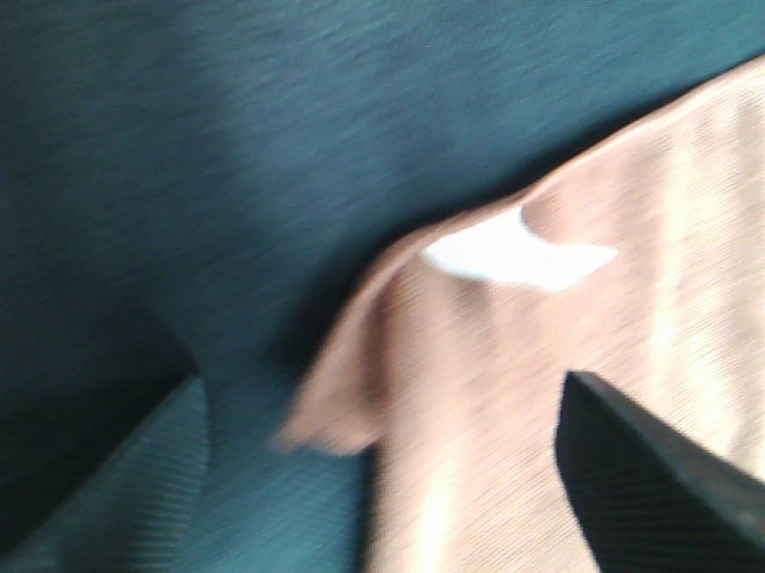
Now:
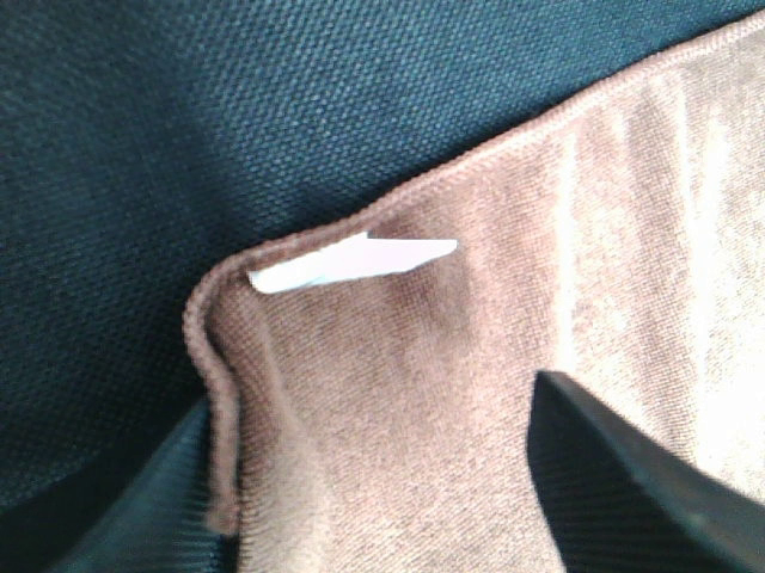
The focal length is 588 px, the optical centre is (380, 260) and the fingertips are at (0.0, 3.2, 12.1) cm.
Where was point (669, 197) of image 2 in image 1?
[760, 191]
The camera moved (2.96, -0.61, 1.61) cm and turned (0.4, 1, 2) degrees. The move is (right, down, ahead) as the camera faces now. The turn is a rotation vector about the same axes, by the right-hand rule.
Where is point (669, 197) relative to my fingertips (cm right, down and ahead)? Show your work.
Same point in image 1: (760, 191)
Lens distortion: small
Corrected for the turn = (760, 191) rotated by (-0.4, -1, -2) degrees = (743, 183)
Parallax in x = 743 − 669 = 74 px
Pixels from centre = 743 − 380 = 363 px
Depth = (focal length × move right − pixels from centre × move ahead) ÷ parallax = (588 × 2.96 − 363 × 1.61) ÷ 74 = (1740.48 − 584.43) ÷ 74 = 1156.05 ÷ 74 = 15.6 cm
Right of the camera = (x − centre x) × depth ÷ focal length = (669 − 380) × 15.6 ÷ 588 = 7.7 cm
Down from the camera = (y − centre y) × depth ÷ focal length = (197 − 260) × 15.6 ÷ 588 = -1.7 cm
From the fingertips = (right, down, depth) − fingertips = (7.7, -1.7, 15.6) − (0.0, 3.2, 12.1) = (7.7, -4.9, 3.5) cm
Is that point where the fingertips would close? no
